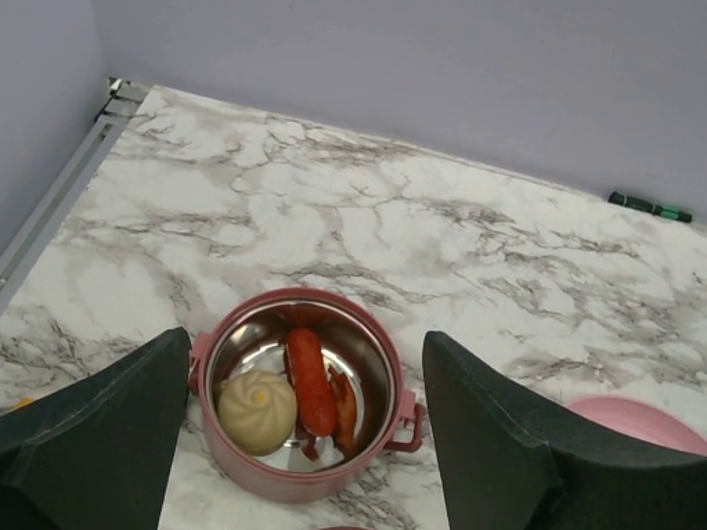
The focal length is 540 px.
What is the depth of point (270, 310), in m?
0.418
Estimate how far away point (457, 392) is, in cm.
11.2
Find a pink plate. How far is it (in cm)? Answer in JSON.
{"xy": [631, 417], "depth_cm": 46.4}
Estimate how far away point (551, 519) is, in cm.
6.5
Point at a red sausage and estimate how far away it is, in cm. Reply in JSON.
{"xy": [317, 407], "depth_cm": 39.8}
